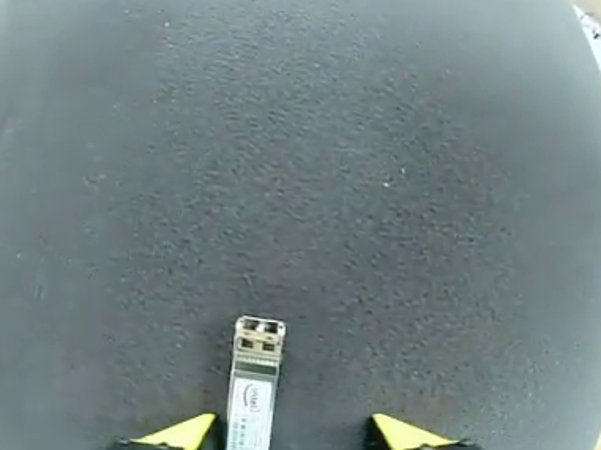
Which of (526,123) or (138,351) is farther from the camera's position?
(526,123)

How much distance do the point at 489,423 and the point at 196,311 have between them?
110 mm

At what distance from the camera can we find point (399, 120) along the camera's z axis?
0.371 ft

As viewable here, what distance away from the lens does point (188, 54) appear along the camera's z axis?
117 mm

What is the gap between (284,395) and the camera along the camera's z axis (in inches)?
3.51

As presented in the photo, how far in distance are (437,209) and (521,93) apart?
0.279ft

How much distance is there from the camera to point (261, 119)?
110mm

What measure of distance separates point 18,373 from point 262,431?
100 millimetres

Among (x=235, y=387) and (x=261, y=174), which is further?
(x=261, y=174)

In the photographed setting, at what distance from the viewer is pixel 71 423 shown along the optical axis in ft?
0.267

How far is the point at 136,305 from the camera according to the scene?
0.307 ft

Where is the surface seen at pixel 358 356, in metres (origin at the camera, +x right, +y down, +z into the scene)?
(0.018, 0.039, 0.093)

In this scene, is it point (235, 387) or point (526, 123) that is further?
point (526, 123)

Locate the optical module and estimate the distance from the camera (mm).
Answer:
(248, 405), 83 mm

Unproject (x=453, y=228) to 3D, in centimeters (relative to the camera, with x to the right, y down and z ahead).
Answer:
(5.2, -0.1, 10.4)

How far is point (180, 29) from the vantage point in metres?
0.121

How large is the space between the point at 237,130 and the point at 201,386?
8.4cm

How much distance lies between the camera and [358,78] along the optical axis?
0.117 meters
